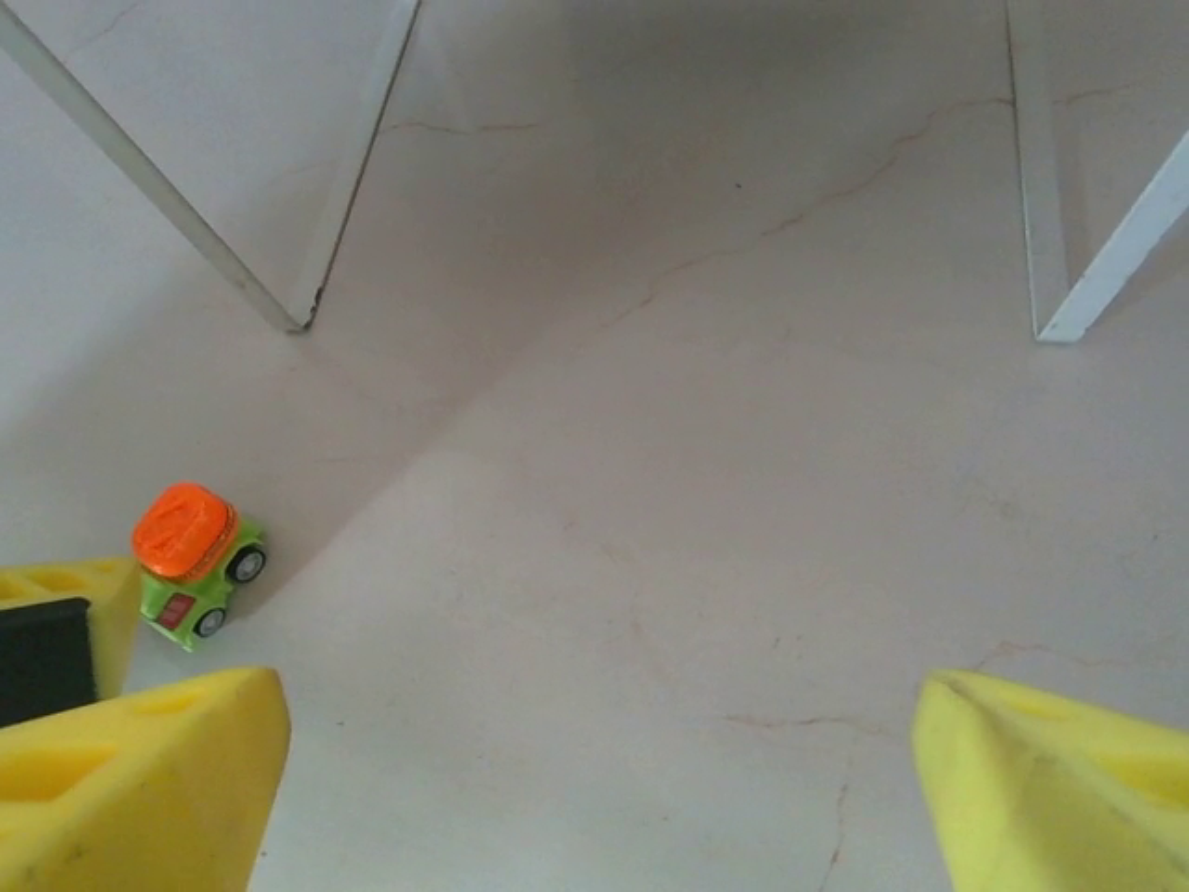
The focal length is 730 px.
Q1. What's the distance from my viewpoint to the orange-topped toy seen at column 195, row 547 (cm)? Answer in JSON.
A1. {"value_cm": 22.9}

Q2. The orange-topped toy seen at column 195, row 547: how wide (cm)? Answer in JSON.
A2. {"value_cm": 3.7}

